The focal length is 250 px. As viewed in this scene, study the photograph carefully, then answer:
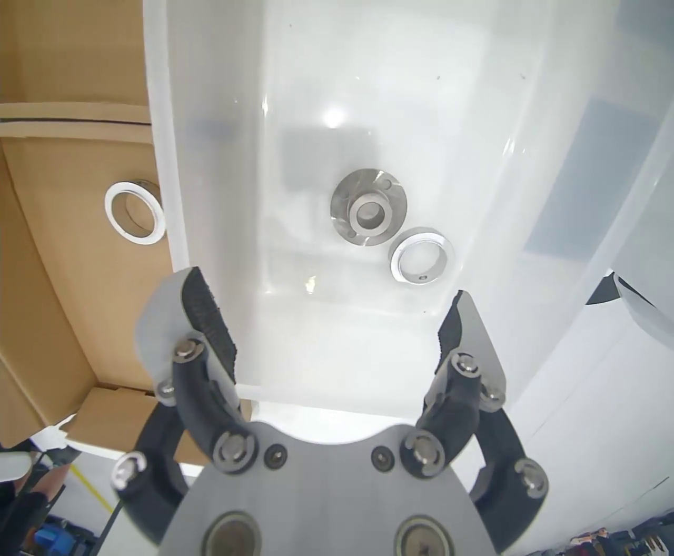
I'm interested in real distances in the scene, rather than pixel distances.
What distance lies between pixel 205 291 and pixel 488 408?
0.110 meters

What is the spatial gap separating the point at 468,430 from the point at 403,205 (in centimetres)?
15.1

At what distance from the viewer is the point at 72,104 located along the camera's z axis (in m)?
0.111

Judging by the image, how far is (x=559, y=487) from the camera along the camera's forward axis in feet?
6.402

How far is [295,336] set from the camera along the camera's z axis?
215 mm

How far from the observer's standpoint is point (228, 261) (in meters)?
0.166

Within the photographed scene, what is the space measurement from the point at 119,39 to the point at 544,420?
2.257m

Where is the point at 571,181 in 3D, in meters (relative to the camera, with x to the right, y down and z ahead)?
(0.131, -0.054, 0.127)

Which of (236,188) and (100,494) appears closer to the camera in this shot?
(236,188)

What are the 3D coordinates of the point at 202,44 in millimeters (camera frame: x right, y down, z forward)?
(-51, -96, 96)

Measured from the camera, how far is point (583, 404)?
4.679 ft

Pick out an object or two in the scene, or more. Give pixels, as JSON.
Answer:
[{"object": "clear bin", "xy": [157, 131]}]

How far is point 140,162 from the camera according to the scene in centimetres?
17.9

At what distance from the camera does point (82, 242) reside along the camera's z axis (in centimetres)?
21.4

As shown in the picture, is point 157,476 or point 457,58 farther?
point 457,58

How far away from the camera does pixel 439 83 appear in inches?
6.02
